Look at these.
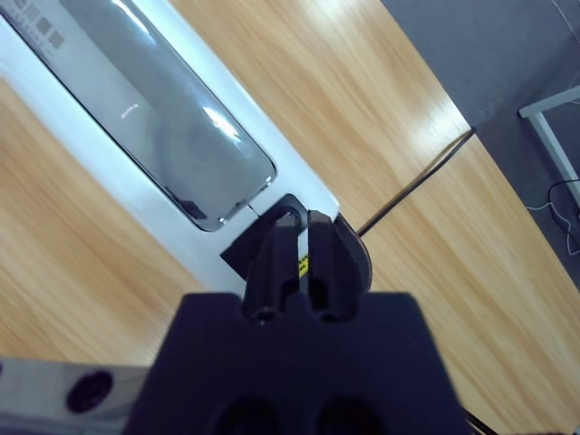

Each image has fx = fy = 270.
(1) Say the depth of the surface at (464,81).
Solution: approx. 128.1 centimetres
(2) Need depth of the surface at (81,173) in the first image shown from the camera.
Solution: approx. 30.6 centimetres
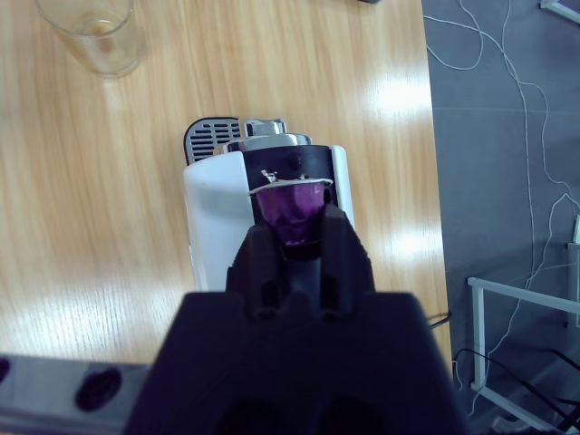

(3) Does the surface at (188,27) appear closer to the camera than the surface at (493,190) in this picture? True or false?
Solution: true
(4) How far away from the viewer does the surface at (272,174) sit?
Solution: approx. 13.4 centimetres
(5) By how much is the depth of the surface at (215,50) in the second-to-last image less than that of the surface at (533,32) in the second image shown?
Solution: 143.6 centimetres
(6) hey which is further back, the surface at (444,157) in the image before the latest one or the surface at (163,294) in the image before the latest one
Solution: the surface at (444,157) in the image before the latest one
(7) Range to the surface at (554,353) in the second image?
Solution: approx. 213.0 centimetres
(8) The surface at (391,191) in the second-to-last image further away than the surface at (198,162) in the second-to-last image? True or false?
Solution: true
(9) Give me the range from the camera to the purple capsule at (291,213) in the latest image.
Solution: approx. 11.2 centimetres
